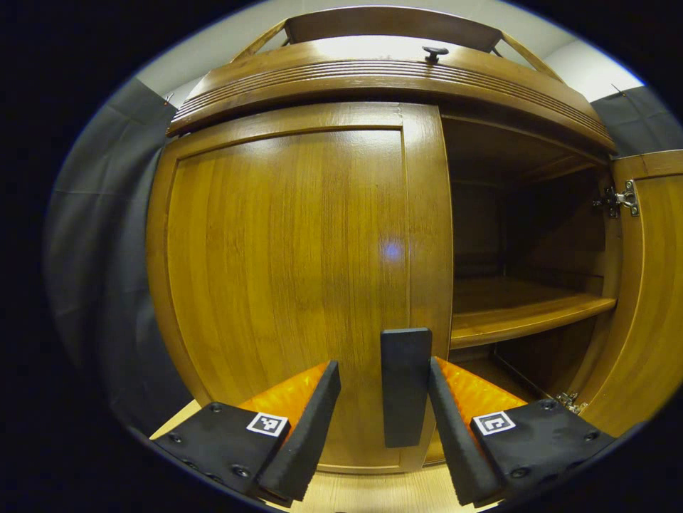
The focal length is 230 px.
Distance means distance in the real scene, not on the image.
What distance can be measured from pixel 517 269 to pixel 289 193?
0.504 meters

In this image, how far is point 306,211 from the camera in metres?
0.154

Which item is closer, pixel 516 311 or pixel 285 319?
pixel 285 319

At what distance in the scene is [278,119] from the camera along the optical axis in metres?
0.152

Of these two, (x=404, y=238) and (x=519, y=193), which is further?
(x=519, y=193)

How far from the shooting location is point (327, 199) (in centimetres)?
15.2

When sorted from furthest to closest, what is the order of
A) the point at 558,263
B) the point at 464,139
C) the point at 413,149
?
the point at 558,263
the point at 464,139
the point at 413,149

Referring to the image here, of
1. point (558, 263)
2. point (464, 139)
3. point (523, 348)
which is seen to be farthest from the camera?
point (523, 348)

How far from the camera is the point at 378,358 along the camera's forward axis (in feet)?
0.513

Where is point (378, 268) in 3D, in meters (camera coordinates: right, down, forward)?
(0.025, 0.009, 0.154)

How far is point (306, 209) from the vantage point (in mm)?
154

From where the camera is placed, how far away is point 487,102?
0.422 ft

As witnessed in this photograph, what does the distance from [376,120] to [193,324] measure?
9.71 inches

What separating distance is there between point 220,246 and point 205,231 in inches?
0.77

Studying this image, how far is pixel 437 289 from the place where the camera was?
5.86 inches

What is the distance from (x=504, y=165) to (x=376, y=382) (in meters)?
0.389

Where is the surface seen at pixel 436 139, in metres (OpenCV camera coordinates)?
(0.069, -0.104, 0.143)

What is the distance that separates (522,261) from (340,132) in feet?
1.564

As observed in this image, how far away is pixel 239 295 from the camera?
16.1 cm

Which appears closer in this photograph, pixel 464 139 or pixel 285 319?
pixel 285 319

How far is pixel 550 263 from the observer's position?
0.288 m

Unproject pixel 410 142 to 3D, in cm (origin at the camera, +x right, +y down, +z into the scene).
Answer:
(4.8, -9.8, 14.4)

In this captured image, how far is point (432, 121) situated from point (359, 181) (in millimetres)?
87
